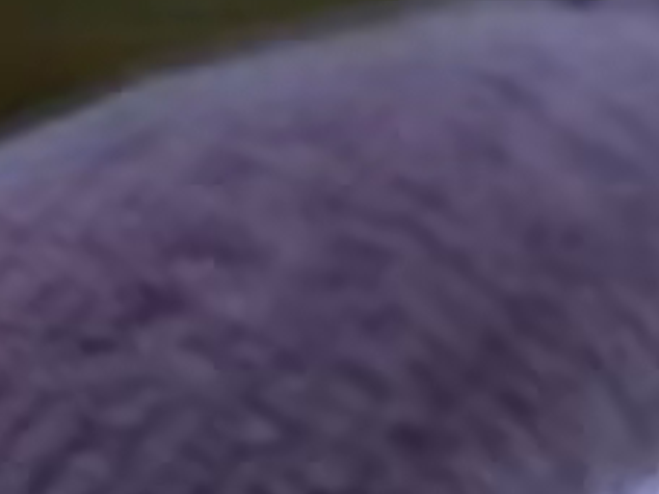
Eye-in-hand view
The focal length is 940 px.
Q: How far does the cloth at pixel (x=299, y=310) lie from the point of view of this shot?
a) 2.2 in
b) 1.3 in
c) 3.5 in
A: c
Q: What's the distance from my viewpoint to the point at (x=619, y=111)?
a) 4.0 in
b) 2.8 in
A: a
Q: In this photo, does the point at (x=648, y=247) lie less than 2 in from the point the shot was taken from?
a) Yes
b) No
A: b
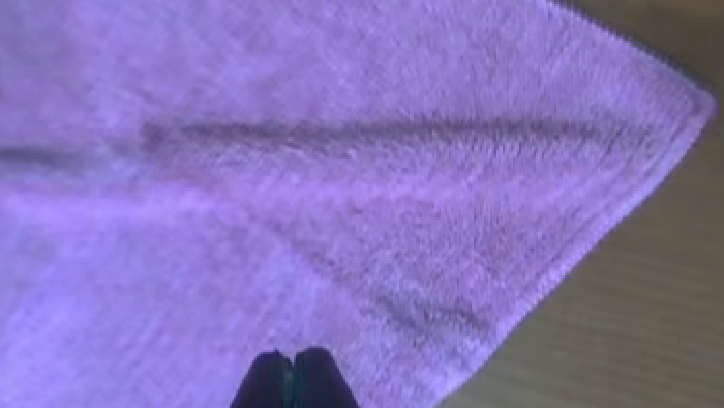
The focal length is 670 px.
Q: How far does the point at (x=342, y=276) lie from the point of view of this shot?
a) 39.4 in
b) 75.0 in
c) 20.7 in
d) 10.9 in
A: d
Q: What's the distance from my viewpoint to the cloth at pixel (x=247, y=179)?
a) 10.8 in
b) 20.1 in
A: a
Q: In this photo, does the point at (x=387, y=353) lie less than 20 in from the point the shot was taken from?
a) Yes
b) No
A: a
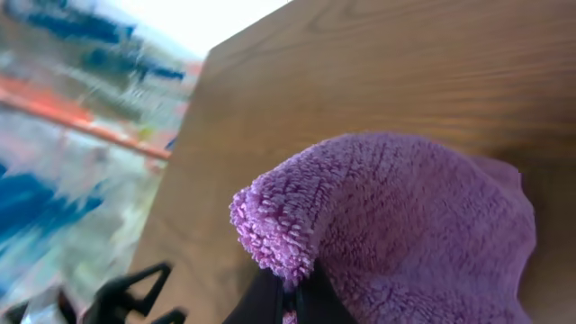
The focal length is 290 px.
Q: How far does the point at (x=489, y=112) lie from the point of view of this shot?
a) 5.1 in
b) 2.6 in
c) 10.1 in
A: c
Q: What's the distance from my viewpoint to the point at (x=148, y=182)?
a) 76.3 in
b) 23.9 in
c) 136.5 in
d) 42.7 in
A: d
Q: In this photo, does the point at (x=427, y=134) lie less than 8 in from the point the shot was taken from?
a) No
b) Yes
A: a
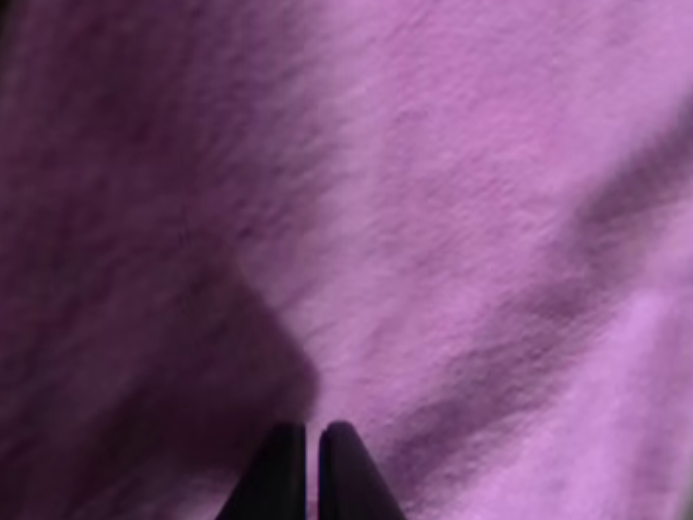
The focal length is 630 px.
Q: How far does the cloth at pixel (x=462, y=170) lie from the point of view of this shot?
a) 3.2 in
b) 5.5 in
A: b
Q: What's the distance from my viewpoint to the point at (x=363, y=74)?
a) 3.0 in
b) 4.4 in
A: b
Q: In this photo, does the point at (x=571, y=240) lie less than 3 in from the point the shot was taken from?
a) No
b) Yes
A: a
